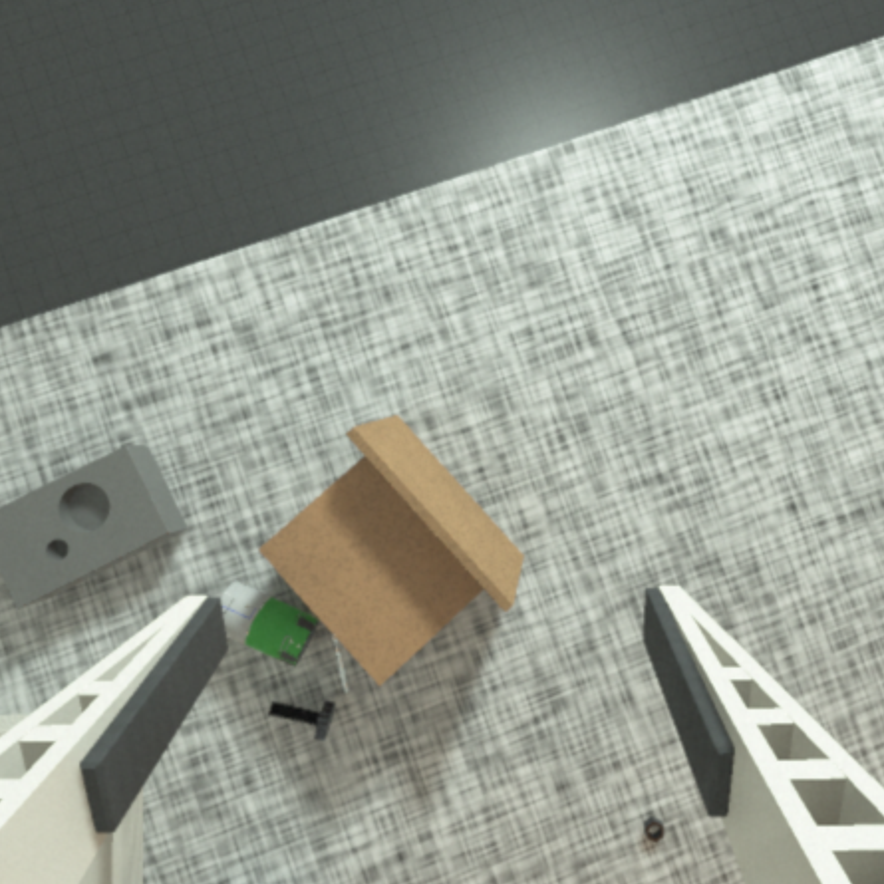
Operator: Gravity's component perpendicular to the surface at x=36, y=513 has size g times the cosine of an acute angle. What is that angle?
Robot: approximately 0°
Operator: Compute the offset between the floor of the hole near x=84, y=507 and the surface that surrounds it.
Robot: approximately 0.011 metres
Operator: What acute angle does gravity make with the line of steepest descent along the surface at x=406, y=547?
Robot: approximately 90°
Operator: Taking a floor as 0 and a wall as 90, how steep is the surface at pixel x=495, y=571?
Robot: approximately 77°
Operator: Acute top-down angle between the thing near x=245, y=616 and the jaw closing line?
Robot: approximately 26°
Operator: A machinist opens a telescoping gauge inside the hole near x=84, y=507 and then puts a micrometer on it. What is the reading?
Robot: approximately 0.032 metres
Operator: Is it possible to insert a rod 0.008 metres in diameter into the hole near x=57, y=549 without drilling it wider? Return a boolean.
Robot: true
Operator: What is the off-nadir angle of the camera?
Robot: approximately 2°
